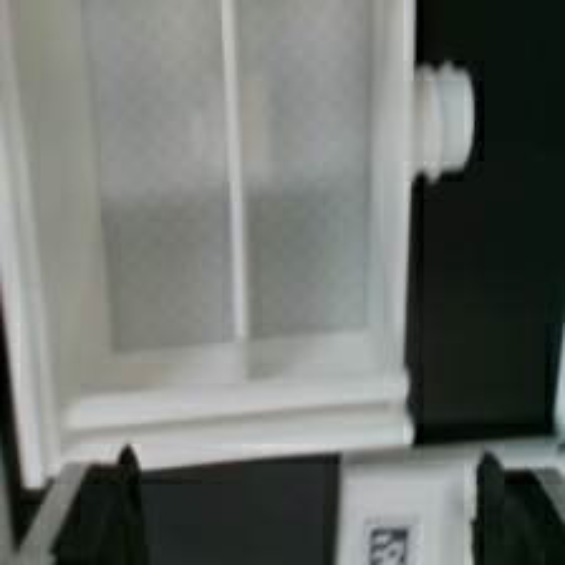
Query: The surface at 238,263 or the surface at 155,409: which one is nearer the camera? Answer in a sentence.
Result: Between the surface at 238,263 and the surface at 155,409, the lens is nearest to the surface at 155,409.
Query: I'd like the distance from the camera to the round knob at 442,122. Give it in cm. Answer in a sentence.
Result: The distance between the lens and the round knob at 442,122 is 15 cm.
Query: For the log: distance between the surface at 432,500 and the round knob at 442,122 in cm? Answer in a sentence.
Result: In the real scene, the surface at 432,500 and the round knob at 442,122 are separated by 11 cm, point to point.
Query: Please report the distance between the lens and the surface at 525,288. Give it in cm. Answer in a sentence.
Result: The image puts the surface at 525,288 at a depth of 20 cm.
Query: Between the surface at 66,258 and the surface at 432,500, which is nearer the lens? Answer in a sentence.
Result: Looking at the surface at 432,500 and the surface at 66,258, the camera sits closer to the surface at 66,258.
